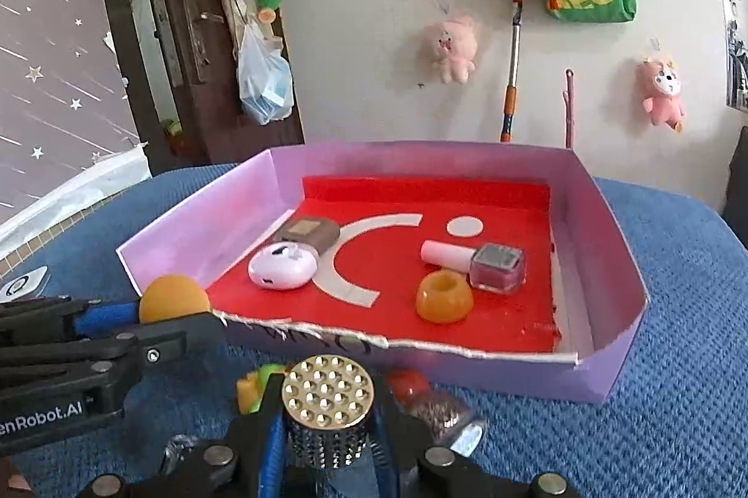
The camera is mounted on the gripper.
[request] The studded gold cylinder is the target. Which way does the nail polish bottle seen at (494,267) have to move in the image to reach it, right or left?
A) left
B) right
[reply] A) left
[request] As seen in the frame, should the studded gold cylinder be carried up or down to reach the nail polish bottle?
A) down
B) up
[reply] B) up
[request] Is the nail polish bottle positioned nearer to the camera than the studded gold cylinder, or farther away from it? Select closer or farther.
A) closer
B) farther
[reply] B) farther
